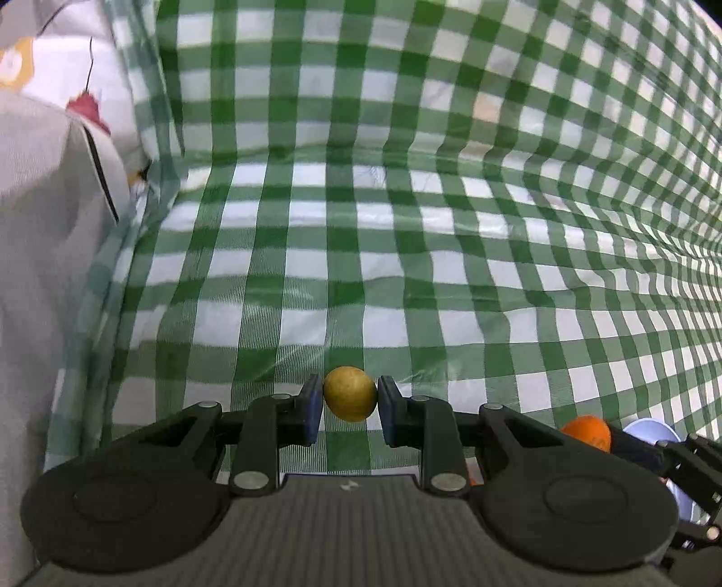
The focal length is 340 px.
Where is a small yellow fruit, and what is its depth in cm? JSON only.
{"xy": [349, 390], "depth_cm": 13.4}
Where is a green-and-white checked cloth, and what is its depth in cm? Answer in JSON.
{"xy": [467, 200], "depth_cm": 33.0}
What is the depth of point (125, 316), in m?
0.21
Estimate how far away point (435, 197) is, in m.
0.33
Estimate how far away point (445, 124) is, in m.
0.31
